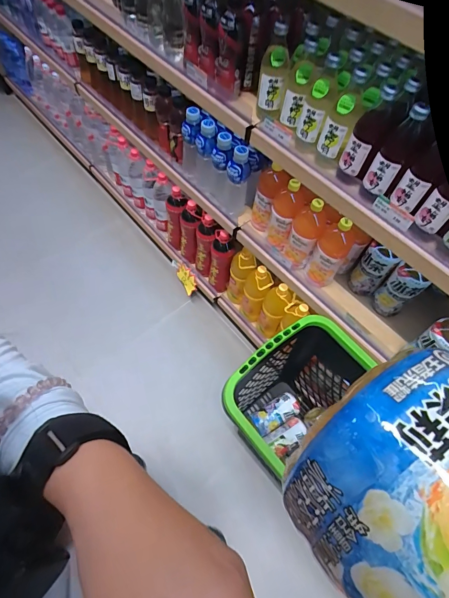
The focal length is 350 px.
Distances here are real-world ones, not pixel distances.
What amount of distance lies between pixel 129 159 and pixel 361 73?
1164 mm

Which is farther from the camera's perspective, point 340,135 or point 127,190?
point 127,190

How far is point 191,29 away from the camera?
2.565 feet

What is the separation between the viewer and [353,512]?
93 millimetres

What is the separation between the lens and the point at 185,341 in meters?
1.616

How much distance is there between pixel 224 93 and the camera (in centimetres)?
83.5

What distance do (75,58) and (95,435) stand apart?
2.051 metres

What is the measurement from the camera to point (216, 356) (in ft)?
5.080

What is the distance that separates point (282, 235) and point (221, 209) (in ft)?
0.816

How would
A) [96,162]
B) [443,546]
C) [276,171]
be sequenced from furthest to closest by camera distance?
[96,162], [276,171], [443,546]

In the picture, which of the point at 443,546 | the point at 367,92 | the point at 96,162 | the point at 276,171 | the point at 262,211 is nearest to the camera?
the point at 443,546

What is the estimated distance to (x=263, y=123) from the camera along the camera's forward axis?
2.513 feet

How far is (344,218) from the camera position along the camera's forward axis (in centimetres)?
83.0

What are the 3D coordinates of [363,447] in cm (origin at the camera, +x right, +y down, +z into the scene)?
(3.8, 4.1, 9.6)

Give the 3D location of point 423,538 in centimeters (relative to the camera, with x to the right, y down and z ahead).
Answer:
(4.8, 5.7, 8.3)

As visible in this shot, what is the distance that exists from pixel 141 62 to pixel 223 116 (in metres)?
0.353

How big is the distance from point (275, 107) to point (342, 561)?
0.841 metres

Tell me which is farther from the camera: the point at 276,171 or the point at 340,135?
the point at 276,171

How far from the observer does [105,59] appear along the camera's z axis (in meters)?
1.289

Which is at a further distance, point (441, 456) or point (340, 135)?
point (340, 135)

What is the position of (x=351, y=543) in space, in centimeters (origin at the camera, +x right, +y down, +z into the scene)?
(3.4, 6.6, 9.3)

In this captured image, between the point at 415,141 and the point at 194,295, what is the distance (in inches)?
43.33

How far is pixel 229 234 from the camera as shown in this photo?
3.934 ft
